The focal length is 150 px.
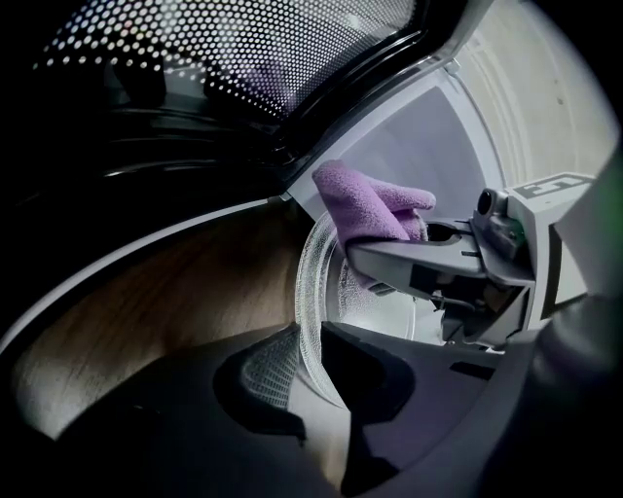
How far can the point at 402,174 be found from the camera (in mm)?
329

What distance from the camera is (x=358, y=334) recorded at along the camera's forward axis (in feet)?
0.255

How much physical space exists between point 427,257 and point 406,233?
35 millimetres

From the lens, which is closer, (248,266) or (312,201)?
(248,266)

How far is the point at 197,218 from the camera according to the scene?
0.247 feet

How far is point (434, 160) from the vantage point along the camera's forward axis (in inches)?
9.41

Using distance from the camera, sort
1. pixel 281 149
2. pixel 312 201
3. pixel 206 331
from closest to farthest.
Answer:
pixel 206 331 < pixel 281 149 < pixel 312 201

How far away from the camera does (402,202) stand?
0.327ft

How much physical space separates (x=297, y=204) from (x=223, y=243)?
11.7cm

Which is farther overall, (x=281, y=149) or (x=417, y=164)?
(x=417, y=164)

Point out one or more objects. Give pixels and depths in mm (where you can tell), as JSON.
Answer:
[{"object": "cloth", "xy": [369, 202], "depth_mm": 93}, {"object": "glass turntable plate", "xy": [310, 285]}]

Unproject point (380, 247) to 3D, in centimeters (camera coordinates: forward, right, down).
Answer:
(10.0, 4.9, -0.3)

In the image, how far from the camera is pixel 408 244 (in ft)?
0.305

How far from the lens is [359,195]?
0.299 ft

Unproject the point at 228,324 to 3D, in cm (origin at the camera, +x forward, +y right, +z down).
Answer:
(7.6, -5.0, 4.4)

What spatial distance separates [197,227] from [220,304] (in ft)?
0.182

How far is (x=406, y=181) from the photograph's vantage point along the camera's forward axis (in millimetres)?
334

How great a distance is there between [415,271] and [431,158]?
34.3 cm
